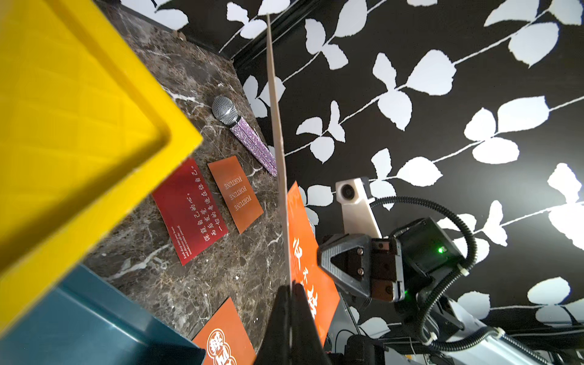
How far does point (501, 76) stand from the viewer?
474mm

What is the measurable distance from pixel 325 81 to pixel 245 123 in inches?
11.65

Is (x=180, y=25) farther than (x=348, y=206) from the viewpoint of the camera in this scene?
Yes

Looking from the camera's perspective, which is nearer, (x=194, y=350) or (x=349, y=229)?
(x=194, y=350)

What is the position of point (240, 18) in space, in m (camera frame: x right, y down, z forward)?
(-0.123, -0.394, 0.540)

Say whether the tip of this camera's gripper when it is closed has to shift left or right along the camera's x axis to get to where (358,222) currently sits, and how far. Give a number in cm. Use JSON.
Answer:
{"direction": "right", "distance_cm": 9.6}

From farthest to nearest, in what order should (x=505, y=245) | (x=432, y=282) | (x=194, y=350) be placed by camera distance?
(x=505, y=245), (x=432, y=282), (x=194, y=350)

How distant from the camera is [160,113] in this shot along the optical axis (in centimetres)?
6.8

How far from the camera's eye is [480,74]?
0.487 meters

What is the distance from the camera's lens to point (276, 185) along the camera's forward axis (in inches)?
23.32

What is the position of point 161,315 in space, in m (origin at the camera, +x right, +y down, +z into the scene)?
(-0.149, 0.154, 0.243)

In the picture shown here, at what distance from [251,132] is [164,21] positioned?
290mm

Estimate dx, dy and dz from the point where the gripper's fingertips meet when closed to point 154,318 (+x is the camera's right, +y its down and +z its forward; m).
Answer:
(-0.120, 0.070, 0.090)

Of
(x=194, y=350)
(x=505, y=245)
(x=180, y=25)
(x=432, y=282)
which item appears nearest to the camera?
(x=194, y=350)

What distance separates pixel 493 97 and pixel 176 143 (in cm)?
69.5

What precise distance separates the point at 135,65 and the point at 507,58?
2.348 feet

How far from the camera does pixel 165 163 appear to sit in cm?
6.3

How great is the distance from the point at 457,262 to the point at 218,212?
356mm

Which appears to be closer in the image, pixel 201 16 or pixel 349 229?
pixel 349 229

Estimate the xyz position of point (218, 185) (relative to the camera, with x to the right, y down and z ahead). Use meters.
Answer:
(-0.131, 0.015, 0.392)

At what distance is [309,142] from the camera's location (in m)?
0.672

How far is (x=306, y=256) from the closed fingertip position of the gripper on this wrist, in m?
0.101

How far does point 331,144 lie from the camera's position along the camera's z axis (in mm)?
647

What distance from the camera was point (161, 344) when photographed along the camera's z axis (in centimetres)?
21.7

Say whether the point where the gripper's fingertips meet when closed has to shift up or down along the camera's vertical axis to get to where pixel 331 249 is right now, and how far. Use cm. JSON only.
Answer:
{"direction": "down", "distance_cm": 2.1}

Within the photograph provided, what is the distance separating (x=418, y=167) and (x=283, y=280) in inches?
18.22

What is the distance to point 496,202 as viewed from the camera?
0.523 metres
